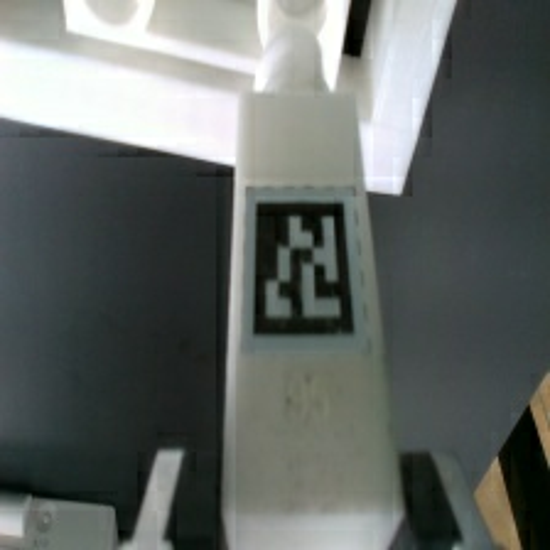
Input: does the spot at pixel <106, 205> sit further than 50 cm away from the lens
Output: no
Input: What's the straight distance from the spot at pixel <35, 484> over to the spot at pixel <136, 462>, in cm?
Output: roughly 9 cm
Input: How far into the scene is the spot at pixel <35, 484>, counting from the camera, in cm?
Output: Around 34 cm.
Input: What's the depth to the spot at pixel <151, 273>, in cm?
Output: Roughly 24 cm from the viewpoint.
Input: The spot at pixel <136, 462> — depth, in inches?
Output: It's roughly 13 in from the lens.
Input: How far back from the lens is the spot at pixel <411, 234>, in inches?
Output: Estimated at 9 in.
